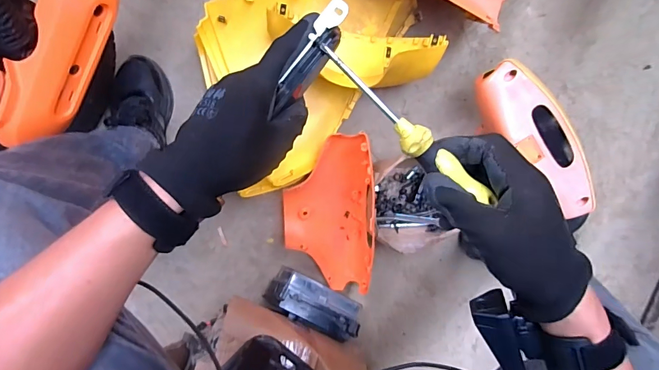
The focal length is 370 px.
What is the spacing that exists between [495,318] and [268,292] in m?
0.521

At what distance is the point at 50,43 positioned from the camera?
43.1cm

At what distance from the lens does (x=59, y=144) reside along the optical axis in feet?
1.421

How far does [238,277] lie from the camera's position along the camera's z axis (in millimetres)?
759

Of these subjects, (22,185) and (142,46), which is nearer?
(22,185)

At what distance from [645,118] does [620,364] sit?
2.739 feet

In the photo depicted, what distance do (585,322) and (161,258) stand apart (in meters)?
0.673

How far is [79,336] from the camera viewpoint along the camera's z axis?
24.1 centimetres

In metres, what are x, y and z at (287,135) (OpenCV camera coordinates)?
(-0.034, -0.041, 0.305)

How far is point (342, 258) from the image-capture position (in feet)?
2.515

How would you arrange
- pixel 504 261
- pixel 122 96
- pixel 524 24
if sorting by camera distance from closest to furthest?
pixel 504 261 < pixel 122 96 < pixel 524 24

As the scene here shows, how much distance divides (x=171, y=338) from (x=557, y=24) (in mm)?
1033

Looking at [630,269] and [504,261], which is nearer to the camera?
[504,261]

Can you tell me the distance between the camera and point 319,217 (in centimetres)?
73.3

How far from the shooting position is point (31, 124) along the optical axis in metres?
0.458

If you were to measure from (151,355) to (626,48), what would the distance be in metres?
1.069

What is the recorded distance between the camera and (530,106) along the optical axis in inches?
24.86

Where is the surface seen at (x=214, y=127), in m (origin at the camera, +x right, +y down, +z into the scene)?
(-0.081, -0.041, 0.263)

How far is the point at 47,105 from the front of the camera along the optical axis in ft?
1.512

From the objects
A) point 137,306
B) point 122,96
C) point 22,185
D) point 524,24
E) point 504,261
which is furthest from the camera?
point 524,24

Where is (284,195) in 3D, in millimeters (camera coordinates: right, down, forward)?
(-83, 18, 701)

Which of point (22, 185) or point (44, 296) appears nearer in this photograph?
point (44, 296)

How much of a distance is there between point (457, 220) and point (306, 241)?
46.8 cm
